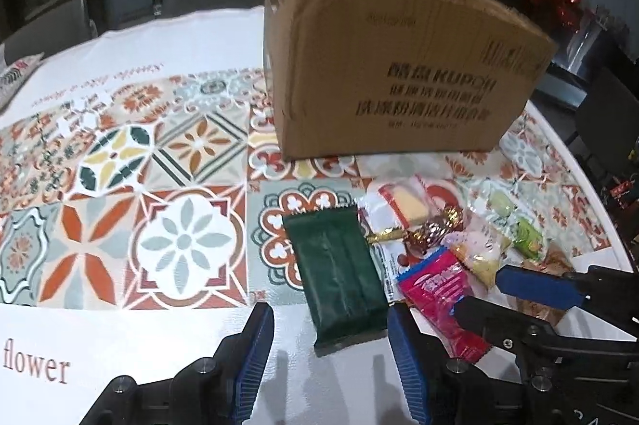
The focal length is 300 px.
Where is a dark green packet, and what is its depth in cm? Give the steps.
Location: (340, 280)
Endpoints: (302, 281), (373, 264)
Apparent span = sqrt((373 - 302)**2 + (281 - 264)**2) = 73 px
Actual span ~ 4.6 cm
Distance = focal length * actual span / apparent span = 300 * 4.6 / 73 = 18.9 cm
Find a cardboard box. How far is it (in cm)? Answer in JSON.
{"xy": [381, 58], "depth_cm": 16.2}
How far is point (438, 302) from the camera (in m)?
0.169
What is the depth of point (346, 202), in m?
0.221
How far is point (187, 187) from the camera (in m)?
0.208
